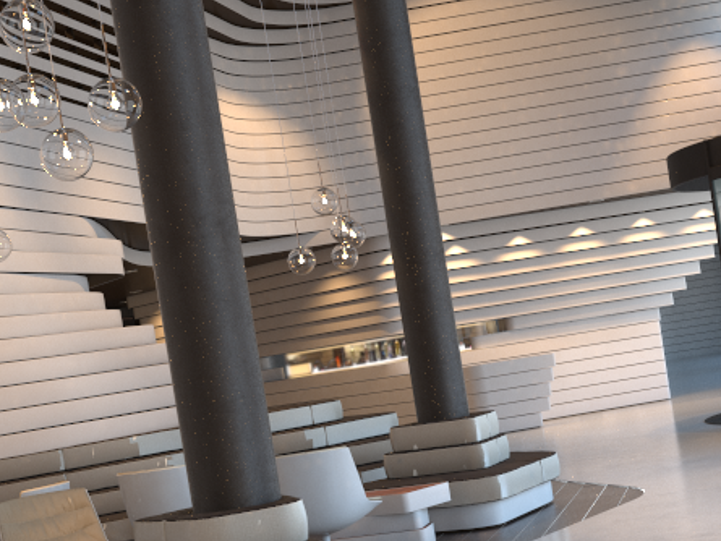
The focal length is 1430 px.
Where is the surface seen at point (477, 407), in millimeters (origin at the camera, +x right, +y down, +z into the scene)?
(1469, 1729, 17966)

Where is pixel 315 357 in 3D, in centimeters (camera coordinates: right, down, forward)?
(-64, 123, 2019)

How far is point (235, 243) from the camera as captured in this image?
19.4ft

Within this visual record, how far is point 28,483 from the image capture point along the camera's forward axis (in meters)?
10.4

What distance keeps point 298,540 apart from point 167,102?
1836mm

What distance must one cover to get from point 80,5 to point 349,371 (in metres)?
7.22

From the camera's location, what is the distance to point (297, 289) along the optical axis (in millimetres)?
19510

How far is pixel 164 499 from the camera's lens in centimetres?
864

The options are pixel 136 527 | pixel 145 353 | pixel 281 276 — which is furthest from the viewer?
pixel 281 276

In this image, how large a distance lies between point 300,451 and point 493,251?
25.5ft

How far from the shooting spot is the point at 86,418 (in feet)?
36.3

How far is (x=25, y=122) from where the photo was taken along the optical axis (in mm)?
4574

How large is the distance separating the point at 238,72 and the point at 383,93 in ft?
25.8

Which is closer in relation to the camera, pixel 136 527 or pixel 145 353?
pixel 136 527

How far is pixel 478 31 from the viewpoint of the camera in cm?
1819

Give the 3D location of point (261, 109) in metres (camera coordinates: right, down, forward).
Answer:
(-1.23, -1.97, 17.96)

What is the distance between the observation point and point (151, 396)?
37.7 feet

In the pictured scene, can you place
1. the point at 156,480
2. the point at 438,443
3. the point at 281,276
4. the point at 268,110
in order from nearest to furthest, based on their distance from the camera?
1. the point at 156,480
2. the point at 438,443
3. the point at 268,110
4. the point at 281,276

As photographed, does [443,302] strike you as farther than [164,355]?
No

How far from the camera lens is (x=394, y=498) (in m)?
8.76

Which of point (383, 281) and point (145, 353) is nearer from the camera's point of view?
point (145, 353)

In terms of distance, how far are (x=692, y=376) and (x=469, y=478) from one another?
16.3 metres

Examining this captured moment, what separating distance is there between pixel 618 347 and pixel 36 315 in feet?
33.4
